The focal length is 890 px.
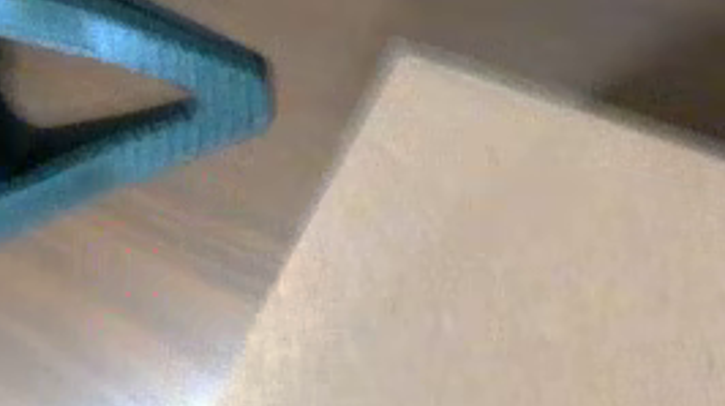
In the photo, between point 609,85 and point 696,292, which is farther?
point 609,85

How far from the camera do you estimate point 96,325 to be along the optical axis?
0.550 m

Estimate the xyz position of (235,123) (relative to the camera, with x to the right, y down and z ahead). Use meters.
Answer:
(-0.027, -0.016, 0.194)

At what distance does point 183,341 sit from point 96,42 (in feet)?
1.102

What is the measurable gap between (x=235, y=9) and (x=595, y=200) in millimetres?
296

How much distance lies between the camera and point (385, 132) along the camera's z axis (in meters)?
0.277

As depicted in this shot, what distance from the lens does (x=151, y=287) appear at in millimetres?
515

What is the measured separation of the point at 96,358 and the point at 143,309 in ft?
0.191

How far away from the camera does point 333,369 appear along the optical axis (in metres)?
0.283

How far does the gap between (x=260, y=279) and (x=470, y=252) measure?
0.221 m

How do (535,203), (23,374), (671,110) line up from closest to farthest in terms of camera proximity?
1. (535,203)
2. (671,110)
3. (23,374)

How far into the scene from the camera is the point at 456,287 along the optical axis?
0.254 m

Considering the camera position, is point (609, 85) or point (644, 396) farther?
point (609, 85)

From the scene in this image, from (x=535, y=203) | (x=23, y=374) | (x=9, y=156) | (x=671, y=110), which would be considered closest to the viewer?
(x=9, y=156)

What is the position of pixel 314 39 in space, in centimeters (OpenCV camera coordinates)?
(-2.2, -7.7, 43.8)

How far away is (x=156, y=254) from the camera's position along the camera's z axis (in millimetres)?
513

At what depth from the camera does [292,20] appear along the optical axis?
1.473 feet

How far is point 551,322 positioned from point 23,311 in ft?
1.547

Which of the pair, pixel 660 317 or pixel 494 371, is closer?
pixel 660 317

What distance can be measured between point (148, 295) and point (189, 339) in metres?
0.044

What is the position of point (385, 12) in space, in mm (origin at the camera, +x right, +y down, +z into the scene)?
(11, -85, 411)

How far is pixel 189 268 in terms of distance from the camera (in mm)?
494

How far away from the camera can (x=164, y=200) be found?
511 millimetres
